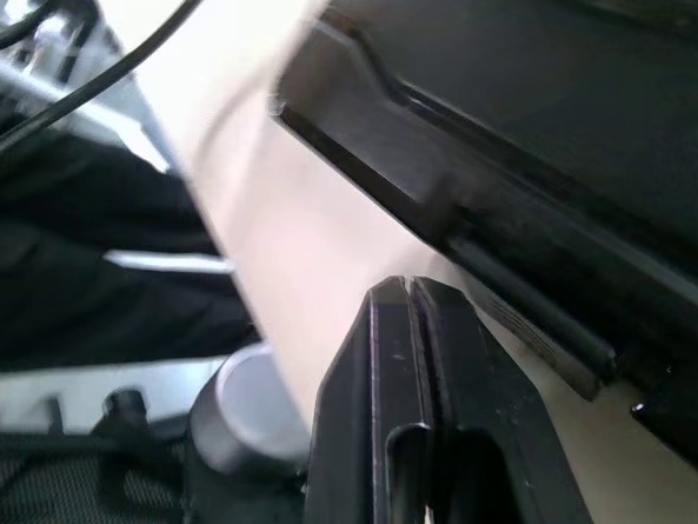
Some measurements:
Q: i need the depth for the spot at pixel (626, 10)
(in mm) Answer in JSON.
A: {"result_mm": 67}
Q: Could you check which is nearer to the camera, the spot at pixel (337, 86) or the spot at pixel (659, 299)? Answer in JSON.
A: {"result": "spot at pixel (659, 299)"}
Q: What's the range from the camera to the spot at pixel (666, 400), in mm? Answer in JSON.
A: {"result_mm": 62}
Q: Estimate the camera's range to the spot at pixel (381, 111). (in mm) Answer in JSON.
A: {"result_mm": 81}
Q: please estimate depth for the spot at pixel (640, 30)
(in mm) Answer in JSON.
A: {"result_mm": 66}
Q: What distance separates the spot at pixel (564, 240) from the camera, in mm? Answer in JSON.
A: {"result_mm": 65}
